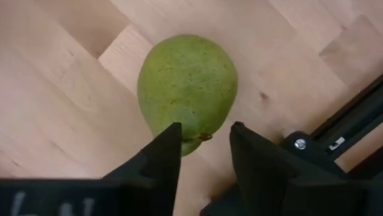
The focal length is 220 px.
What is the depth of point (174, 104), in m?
0.116
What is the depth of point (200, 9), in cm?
18.6
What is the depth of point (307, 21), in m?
0.182
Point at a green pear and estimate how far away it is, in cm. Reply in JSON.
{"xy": [187, 90], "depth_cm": 11.8}
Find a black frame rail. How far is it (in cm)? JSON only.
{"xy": [351, 113], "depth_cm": 18.2}
